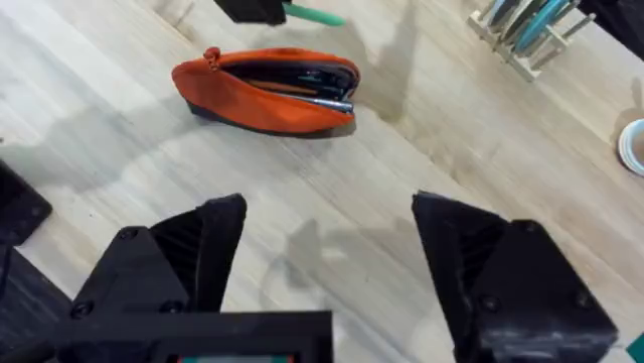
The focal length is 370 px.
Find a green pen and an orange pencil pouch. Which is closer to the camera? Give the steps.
Green pen: pixel (309, 14), depth ≈ 33.2 cm
Orange pencil pouch: pixel (252, 89), depth ≈ 41.9 cm
Compare the depths: 33.2 < 41.9
Closer: green pen
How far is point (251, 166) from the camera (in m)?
0.502
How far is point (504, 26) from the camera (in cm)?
46.9
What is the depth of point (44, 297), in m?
1.264
